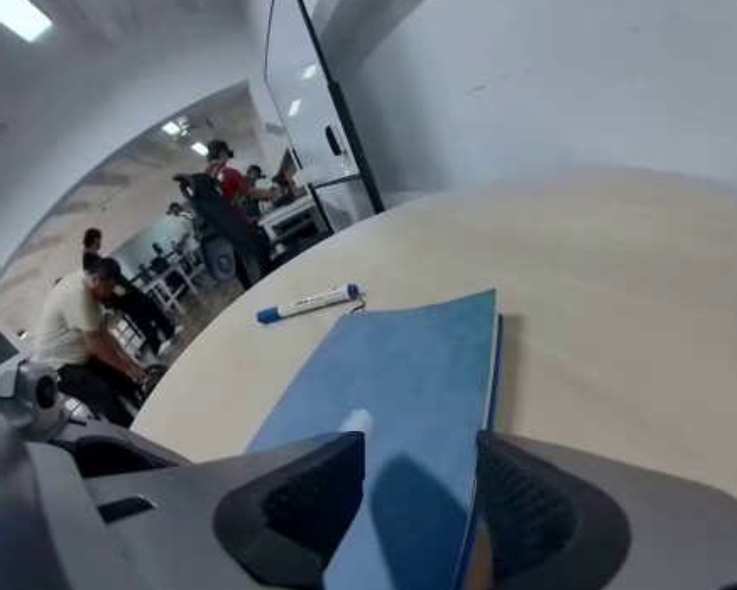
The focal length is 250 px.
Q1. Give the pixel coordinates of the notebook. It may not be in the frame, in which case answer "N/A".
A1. 409,379

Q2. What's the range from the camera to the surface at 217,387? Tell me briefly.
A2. About 25.9 cm.

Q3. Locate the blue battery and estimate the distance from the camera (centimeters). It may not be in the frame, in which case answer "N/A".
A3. N/A

